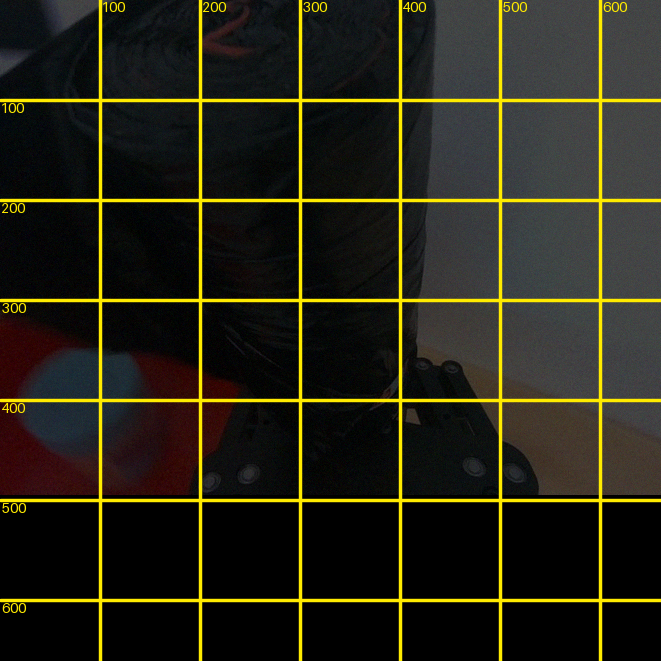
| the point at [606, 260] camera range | 14.6cm |
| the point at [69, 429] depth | 17.8cm |
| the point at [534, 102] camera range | 12.5cm |
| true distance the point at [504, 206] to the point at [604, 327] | 6.8cm |
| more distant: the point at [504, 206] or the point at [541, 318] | the point at [541, 318] |
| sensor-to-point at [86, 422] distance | 18.1cm |
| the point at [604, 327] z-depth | 16.3cm |
